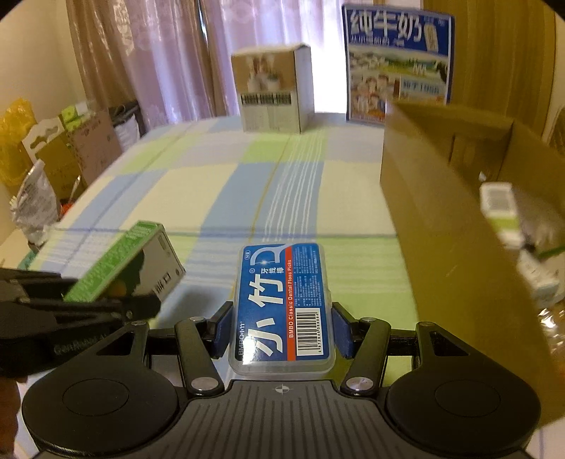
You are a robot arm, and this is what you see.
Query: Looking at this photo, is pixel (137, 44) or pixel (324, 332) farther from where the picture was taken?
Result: Pixel (137, 44).
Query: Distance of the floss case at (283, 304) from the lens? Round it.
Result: Approximately 13 cm.
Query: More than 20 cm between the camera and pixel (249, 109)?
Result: Yes.
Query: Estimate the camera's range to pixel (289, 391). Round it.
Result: Approximately 6 cm.
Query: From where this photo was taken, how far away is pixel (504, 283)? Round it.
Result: Approximately 9 cm.
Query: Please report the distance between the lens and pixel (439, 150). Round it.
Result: Approximately 30 cm.
